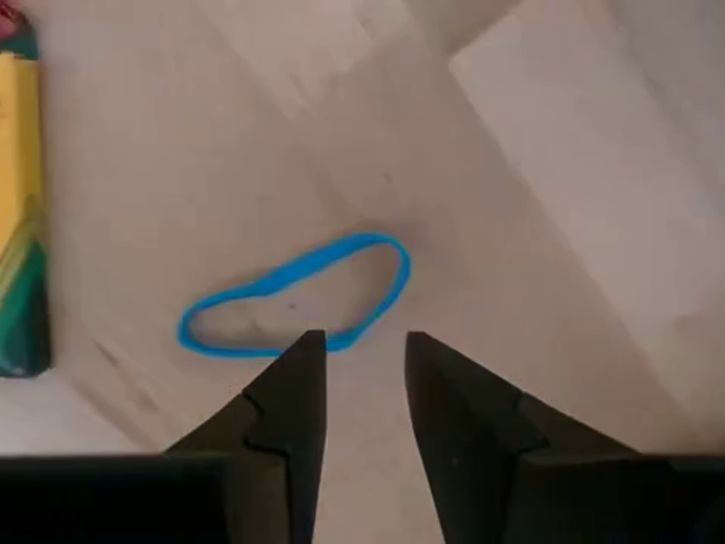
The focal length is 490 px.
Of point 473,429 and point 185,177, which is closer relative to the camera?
point 473,429

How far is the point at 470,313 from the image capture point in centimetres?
16.1

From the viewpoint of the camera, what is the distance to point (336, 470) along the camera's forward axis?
0.171 meters

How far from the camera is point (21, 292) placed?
14.0 cm

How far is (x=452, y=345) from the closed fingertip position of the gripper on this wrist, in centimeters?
6.1

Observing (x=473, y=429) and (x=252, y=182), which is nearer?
(x=473, y=429)

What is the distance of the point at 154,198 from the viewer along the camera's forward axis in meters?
0.145

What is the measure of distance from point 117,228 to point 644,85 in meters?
0.164

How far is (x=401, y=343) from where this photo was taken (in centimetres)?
16.2

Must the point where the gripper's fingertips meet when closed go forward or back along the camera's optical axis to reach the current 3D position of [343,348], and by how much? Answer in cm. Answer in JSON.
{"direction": "forward", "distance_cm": 5.1}

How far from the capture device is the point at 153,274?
15.1 centimetres

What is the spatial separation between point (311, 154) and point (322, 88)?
19 millimetres

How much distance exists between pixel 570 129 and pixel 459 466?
0.113 m

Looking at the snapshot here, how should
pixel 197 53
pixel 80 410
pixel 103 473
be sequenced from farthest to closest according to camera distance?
pixel 80 410 → pixel 197 53 → pixel 103 473

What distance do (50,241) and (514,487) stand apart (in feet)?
0.484

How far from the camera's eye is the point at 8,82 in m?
0.125

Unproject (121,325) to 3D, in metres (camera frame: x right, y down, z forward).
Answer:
(-0.078, 0.017, 0.154)

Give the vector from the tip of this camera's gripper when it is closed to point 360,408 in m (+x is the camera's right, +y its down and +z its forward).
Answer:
(-0.003, 0.028, 0.057)

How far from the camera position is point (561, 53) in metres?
0.145

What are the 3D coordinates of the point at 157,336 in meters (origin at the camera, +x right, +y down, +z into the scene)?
(-0.067, 0.021, 0.156)

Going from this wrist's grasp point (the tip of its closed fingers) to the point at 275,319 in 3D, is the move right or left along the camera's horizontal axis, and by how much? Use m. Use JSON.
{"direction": "left", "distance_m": 0.030}

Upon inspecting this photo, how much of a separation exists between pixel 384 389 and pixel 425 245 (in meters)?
0.050

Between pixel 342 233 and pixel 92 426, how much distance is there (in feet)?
0.355

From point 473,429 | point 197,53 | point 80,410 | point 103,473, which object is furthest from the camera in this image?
point 80,410

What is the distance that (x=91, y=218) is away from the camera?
0.476ft

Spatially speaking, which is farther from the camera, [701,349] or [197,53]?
[701,349]

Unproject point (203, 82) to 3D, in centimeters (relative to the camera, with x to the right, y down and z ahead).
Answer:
(-4.6, -5.5, 13.9)
